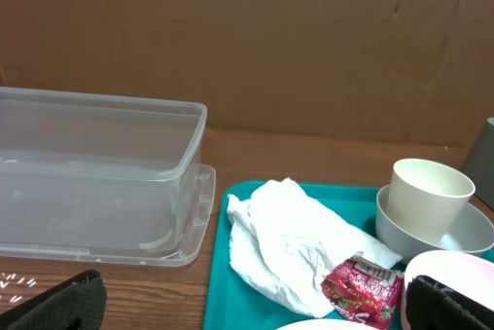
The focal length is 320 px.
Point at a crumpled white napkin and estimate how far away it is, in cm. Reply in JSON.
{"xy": [280, 247], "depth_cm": 30.6}
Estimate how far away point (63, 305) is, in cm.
7.5
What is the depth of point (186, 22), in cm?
51.6
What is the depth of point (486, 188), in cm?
46.1
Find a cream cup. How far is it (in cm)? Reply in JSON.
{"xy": [429, 195], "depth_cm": 29.3}
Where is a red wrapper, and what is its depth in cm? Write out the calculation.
Location: (364, 290)
Opposite edges: (326, 277), (397, 305)
Span in the image = √((397 - 326)² + (305 - 277)²) = 76 px
Real span ≈ 6.1 cm
Distance = focal length · real span / span in the image = 320 · 6.1 / 76 = 25.7 cm
